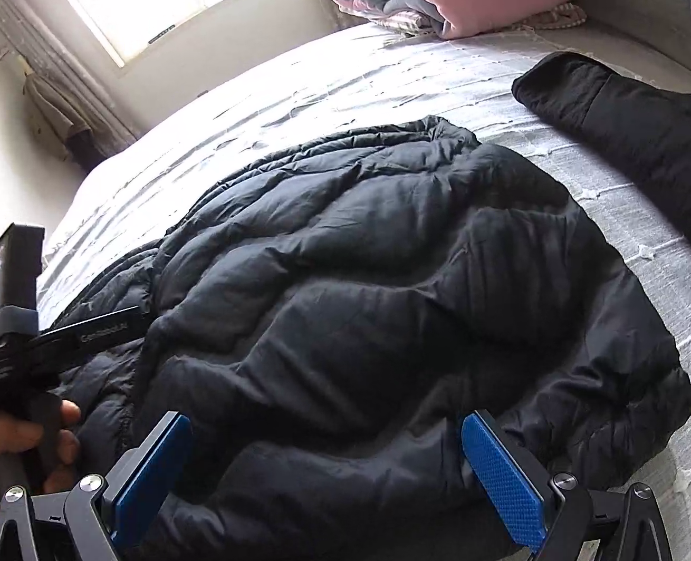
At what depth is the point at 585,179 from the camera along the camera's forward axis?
211mm

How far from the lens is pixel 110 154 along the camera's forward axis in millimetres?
1646

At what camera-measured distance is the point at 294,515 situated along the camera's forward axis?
0.378 feet

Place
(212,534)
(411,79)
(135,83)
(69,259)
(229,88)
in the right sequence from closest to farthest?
(212,534) → (411,79) → (69,259) → (229,88) → (135,83)

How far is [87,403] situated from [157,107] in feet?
7.556

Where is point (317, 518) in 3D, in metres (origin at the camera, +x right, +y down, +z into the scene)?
(-0.011, 0.103, 0.113)

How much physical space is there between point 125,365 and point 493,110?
461 millimetres

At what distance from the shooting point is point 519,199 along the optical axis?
0.155 metres

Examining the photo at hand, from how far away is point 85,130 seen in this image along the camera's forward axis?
4.581 ft

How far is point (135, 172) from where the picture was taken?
73.8 centimetres

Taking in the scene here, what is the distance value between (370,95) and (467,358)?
439 millimetres

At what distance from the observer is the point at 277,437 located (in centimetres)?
14.2

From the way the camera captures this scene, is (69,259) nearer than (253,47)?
Yes

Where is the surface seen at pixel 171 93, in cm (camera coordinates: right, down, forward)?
(-115.3, -133.7, 172.8)

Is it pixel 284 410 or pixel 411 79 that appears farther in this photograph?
pixel 411 79

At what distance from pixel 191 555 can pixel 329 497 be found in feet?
0.303

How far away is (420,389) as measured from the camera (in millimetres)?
140
